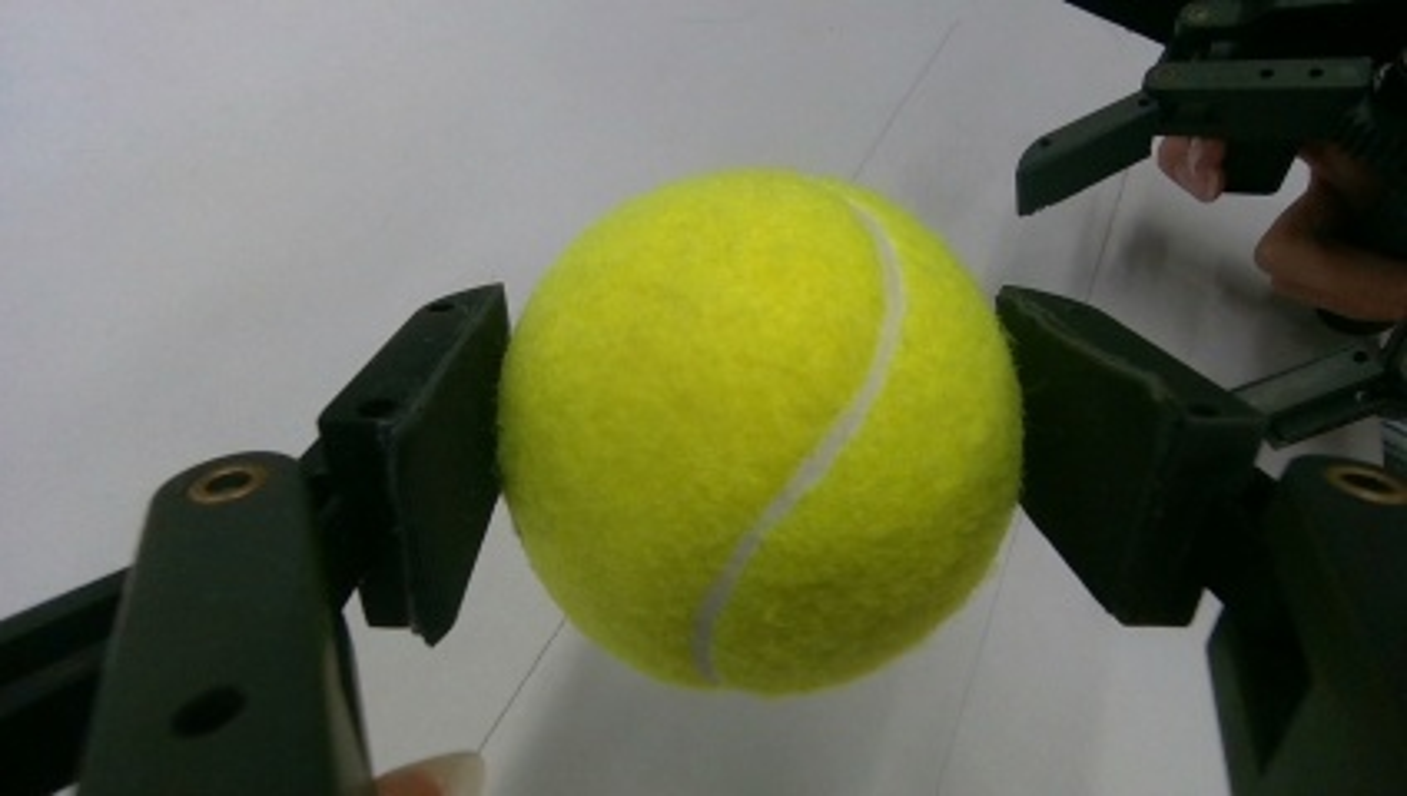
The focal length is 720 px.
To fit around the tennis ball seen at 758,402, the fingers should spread 6 cm.
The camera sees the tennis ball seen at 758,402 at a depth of 7 cm.
